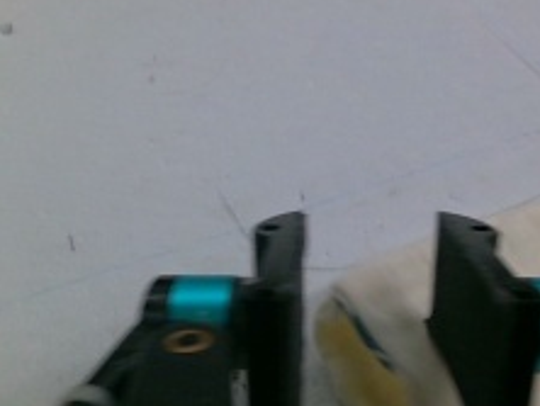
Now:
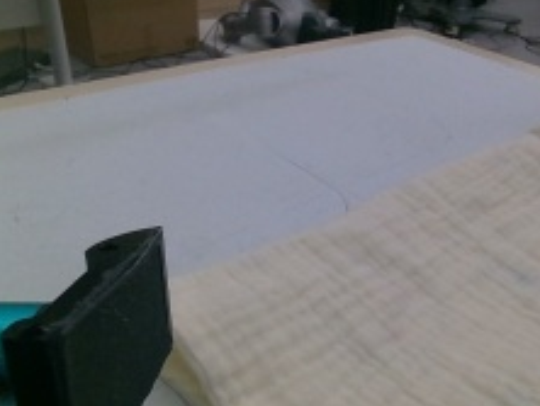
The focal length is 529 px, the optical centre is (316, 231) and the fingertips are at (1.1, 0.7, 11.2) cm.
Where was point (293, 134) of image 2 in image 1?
[521, 12]
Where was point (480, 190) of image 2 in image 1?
out of view
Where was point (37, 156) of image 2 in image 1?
out of view
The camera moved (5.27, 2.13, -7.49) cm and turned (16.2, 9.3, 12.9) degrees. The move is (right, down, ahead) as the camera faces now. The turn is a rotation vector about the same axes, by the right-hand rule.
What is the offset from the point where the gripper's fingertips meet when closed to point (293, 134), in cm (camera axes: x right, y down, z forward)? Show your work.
Match in image 1: (521, 12)
Lens distortion: small
Corrected for the turn = (521, 12) rotated by (-16.2, -9.3, -12.9) degrees = (384, 151)
Shift in x = 384 - 293 = 91 px
Pixels from centre = 384 - 316 = 68 px
Depth = (focal length * move right - pixels from centre * move ahead) / shift = (529 * 5.27 - 68 * (-7.49)) / 91 = (2787.83 - (-509.32)) / 91 = 3297.15 / 91 = 36.2 cm
Right of the camera = (x - centre x) * depth / focal length = (293 - 316) * 36.2 / 529 = -1.6 cm
Down from the camera = (y - centre y) * depth / focal length = (134 - 231) * 36.2 / 529 = -6.6 cm
From the fingertips = (right, down, depth) - fingertips = (-1.6, -6.6, 36.2) - (1.1, 0.7, 11.2) = (-2.7, -7.3, 25.0) cm
Between the fingers? no
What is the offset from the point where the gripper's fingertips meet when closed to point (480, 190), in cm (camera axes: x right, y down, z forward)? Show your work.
Match in image 1: out of view, so can't triangulate
Depth by eye: about 31.6 cm
Right of the camera = (x - centre x) * depth / focal length = (480 - 316) * 31.6 / 529 = 9.8 cm
Down from the camera = (y - centre y) * depth / focal length = (190 - 231) * 31.6 / 529 = -2.4 cm
From the fingertips = (right, down, depth) - fingertips = (9.8, -2.4, 31.6) - (1.1, 0.7, 11.2) = (8.7, -3.1, 20.4) cm
Between the fingers? no
